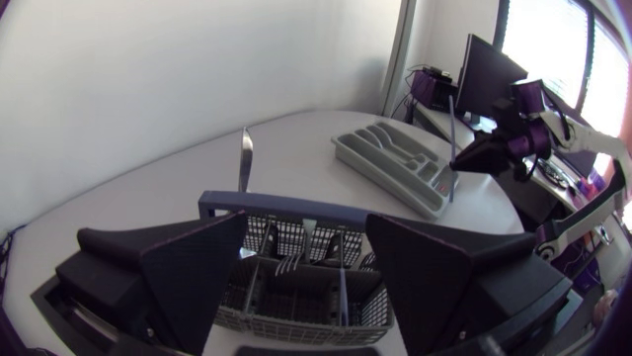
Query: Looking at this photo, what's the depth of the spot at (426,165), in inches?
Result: That's 24.0 in.
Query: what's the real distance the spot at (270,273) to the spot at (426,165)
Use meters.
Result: It comes to 0.554 m.
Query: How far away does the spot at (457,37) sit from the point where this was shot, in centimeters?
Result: The spot at (457,37) sits about 149.8 cm away.
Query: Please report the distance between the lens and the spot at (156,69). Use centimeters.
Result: The spot at (156,69) sits about 44.0 cm away.
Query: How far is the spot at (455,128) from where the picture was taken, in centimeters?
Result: About 105.5 cm.
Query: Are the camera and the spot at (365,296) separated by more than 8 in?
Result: yes
